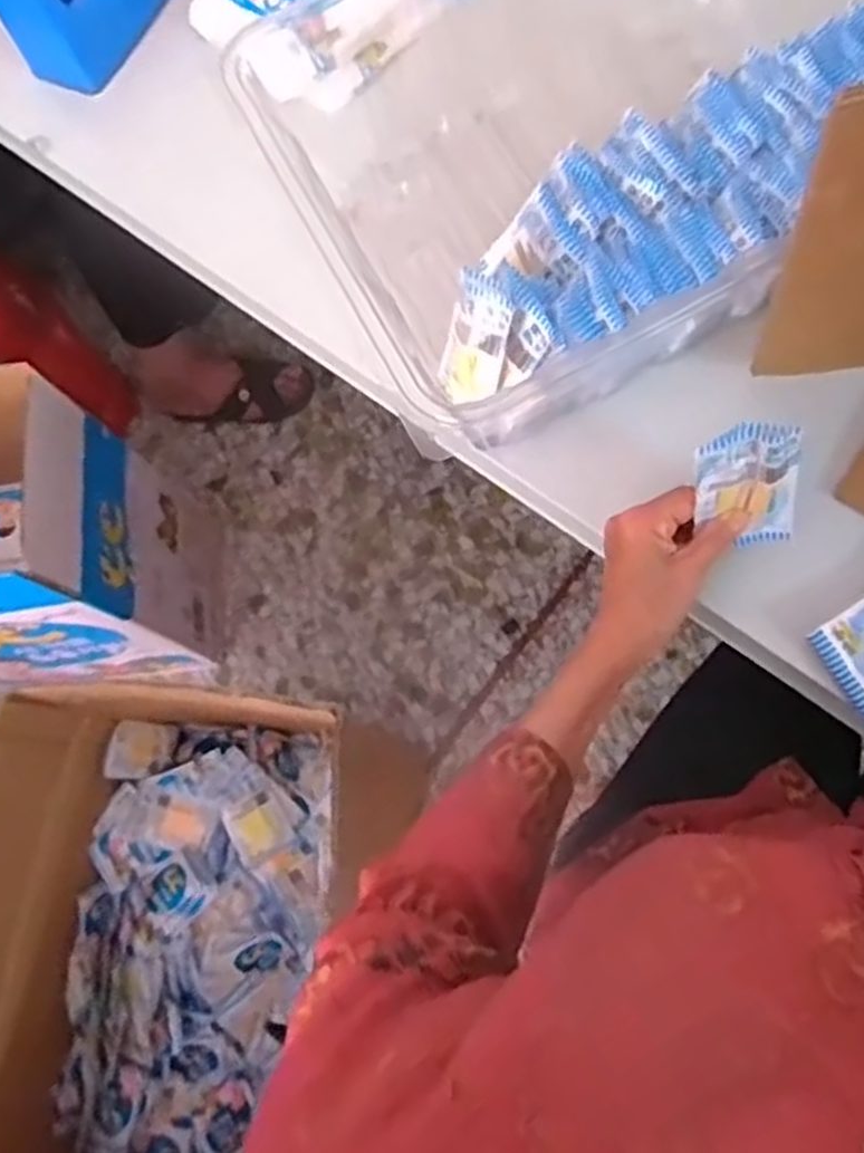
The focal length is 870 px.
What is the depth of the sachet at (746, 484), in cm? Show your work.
Edge pixels: (747, 422), (746, 545)
True size ≈ 7.5 cm
Apparent size = √((747 - 746)² + (545 - 422)²) = 123 px
Distance = focal length × true size / apparent size = 870 × 7.5 / 123 = 53.0 cm
